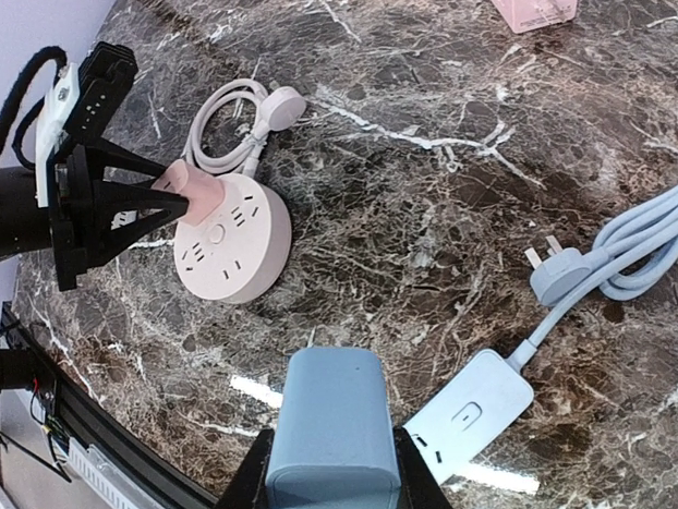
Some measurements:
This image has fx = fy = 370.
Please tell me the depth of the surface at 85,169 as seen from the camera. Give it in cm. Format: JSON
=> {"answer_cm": 18.9}
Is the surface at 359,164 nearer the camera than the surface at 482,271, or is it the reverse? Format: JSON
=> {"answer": "surface at 482,271"}
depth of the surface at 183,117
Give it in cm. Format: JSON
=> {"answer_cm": 36.3}
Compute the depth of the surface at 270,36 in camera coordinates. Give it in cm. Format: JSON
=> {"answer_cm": 33.5}
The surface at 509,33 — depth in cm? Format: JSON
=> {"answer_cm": 24.2}
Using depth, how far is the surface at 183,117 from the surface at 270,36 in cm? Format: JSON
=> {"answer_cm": 12.7}
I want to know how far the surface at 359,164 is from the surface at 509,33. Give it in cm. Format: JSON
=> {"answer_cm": 16.7}
